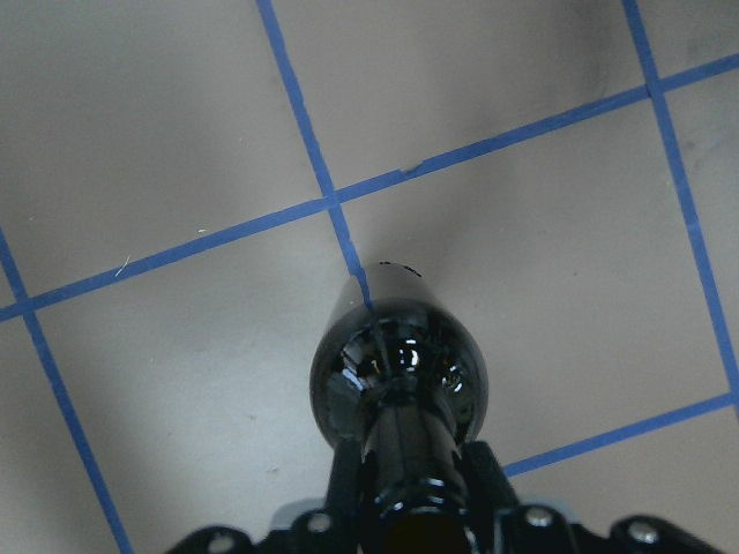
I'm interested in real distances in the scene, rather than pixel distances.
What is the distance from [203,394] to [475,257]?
0.23 meters

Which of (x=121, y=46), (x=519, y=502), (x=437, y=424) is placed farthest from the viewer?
(x=121, y=46)

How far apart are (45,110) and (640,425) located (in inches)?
19.36

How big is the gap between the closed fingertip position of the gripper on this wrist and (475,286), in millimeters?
244

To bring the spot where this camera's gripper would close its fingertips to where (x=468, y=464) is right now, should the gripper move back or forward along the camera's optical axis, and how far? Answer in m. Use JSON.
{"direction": "back", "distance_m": 0.021}

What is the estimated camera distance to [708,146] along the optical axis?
1.248ft

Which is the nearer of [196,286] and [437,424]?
[437,424]

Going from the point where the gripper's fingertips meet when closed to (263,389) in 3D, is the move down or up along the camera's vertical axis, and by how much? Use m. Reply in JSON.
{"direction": "down", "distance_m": 0.027}

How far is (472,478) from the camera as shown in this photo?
5.25 inches

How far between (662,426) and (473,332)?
0.529 ft

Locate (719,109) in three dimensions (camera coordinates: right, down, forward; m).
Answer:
(0.245, -0.117, 0.378)

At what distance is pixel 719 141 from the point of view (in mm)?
380

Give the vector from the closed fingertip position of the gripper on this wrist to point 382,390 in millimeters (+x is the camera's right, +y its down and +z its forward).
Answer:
(-9, -19, 28)

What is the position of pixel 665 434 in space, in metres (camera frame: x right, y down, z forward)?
(0.219, 0.122, 0.402)

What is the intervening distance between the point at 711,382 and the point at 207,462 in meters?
0.38

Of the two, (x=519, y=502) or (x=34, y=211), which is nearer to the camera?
(x=519, y=502)

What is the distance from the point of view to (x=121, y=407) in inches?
15.69

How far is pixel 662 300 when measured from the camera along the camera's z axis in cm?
39.2

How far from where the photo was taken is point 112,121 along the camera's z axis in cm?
37.7

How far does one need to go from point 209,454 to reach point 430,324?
0.27 metres

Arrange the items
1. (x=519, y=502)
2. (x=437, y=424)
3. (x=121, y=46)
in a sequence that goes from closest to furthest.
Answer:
1. (x=519, y=502)
2. (x=437, y=424)
3. (x=121, y=46)

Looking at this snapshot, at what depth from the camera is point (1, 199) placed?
382mm

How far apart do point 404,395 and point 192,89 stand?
29.4 cm

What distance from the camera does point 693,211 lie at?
1.264ft

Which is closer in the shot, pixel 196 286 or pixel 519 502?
pixel 519 502

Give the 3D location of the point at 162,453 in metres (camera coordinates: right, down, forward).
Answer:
(-0.162, 0.136, 0.402)

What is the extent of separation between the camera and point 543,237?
15.23 inches
